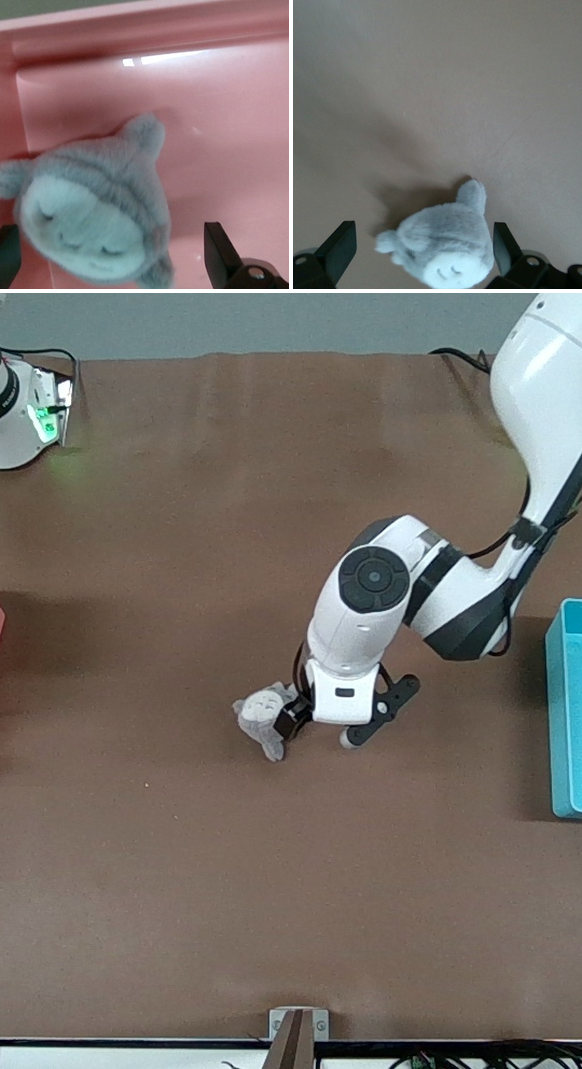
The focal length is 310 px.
[request] Determine the left-right offset of the pink bin at 115,9 from the fingertips.
[reply] 0.005 metres to the right.
[request] What's the planar correction from the current tool axis to the plush at 91,219?
[reply] 0.008 metres to the left; 0.013 metres up.
[request] What is the vertical displacement of the pink bin at 115,9 from the gripper axis in the end effector's frame?
A: 0.102 metres down B: 0.102 metres up
[reply] B
